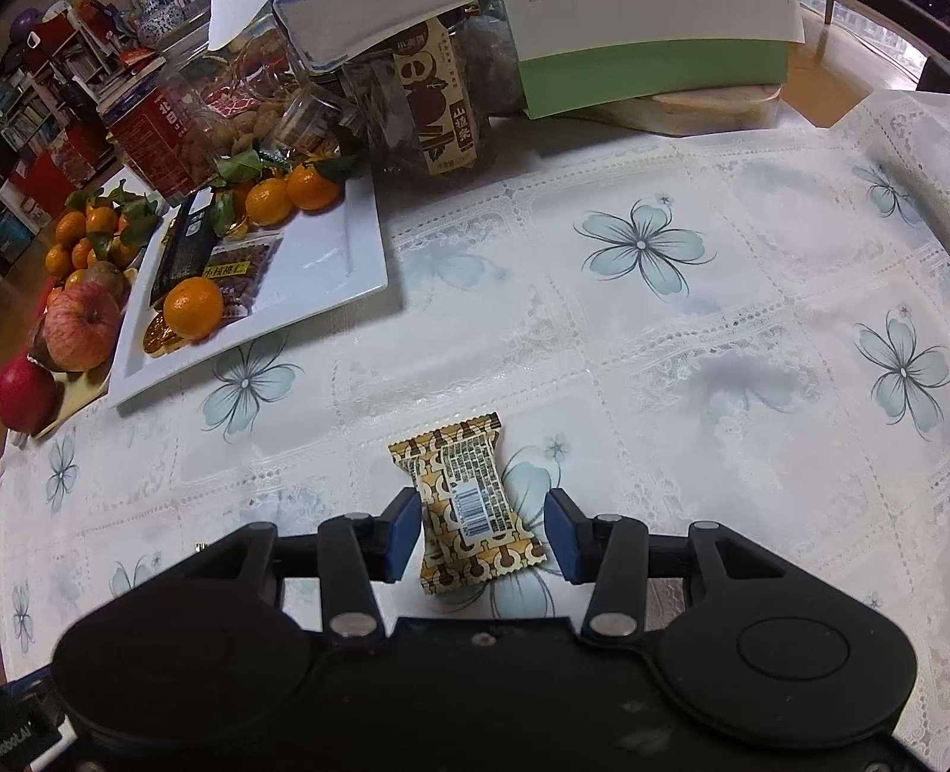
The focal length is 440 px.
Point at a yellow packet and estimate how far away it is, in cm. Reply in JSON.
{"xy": [476, 540], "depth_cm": 17.2}
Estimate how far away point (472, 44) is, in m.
0.208
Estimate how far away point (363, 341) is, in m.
0.241
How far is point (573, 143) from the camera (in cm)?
28.8
